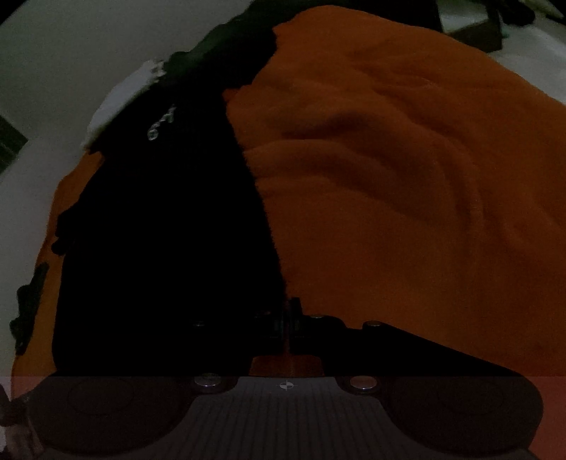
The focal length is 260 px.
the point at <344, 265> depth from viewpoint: 17.2 cm.
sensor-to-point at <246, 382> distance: 5.7 cm.
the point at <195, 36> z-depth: 80.2 cm.
